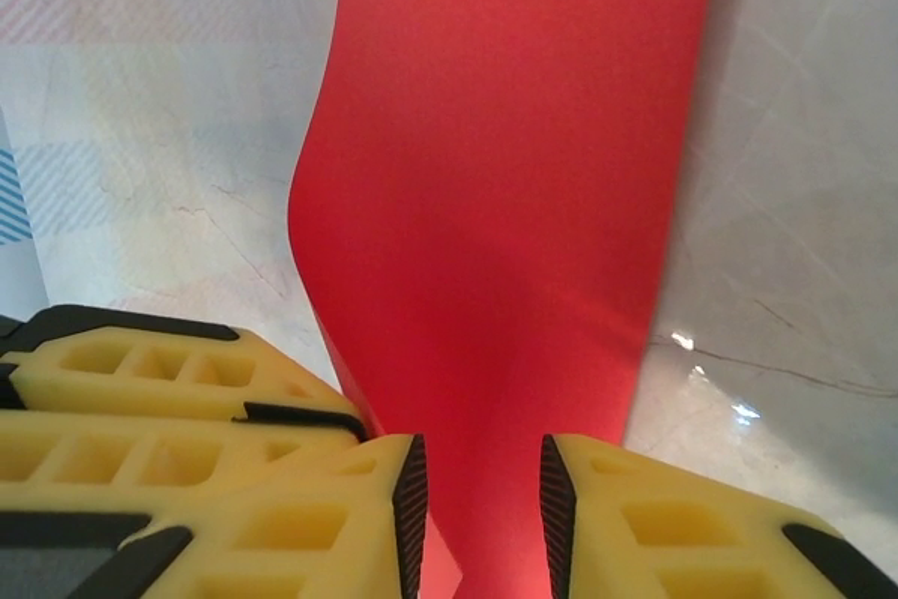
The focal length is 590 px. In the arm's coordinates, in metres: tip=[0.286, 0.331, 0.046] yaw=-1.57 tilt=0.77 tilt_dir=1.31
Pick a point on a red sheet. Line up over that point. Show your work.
Red sheet: at (482, 197)
Going straight down, the gripper lands at: (598, 382)
Error right in the picture ≈ -0.029 m
Error up in the picture ≈ 0.033 m
Picture right, in the arm's axes = (cos(yaw), sin(yaw)) = (cos(-1.57), sin(-1.57)) = (0.001, -1.000)
Picture up, in the arm's axes = (-sin(yaw), cos(yaw)) = (1.000, 0.001)
Move = error right * picture right + error up * picture up = -0.029 * (0.001, -1.000) + 0.033 * (1.000, 0.001) = (0.033, 0.029) m
New position = tip + move = (0.286, 0.331) + (0.033, 0.029) = (0.319, 0.360) m
Distance to move = sqrt(0.033^2 + 0.029^2) = 0.044 m
Lined up before the move (within 0.02 m)? 0.044 >= 0.02, so no
